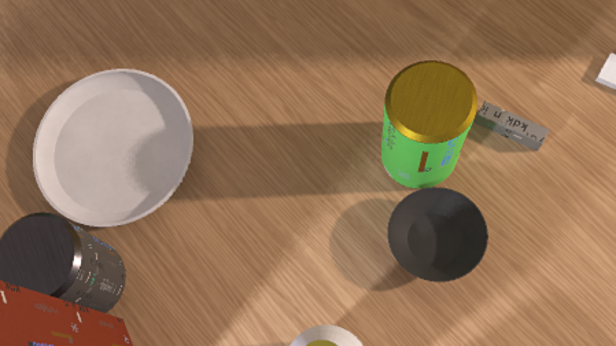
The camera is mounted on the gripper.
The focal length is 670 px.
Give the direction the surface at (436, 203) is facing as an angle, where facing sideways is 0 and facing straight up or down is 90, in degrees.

40

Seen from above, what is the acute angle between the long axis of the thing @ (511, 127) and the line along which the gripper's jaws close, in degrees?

32

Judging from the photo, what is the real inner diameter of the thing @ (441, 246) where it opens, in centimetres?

8

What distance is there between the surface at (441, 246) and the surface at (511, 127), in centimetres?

12

